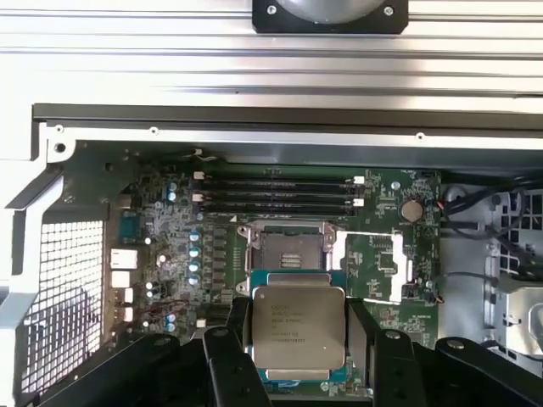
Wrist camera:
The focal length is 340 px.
The difference in camera distance, the spot at pixel [241, 294] minus the spot at pixel [79, 215], is 7.2 cm.
A straight line from the cpu at [299, 329] to the spot at pixel [378, 71] would be 13.4 cm long.
The image puts the cpu at [299, 329] at a depth of 15.5 cm.
The spot at pixel [299, 287] is at a depth of 15.6 cm.
The spot at pixel [378, 71] appears at a camera distance of 17.2 cm.
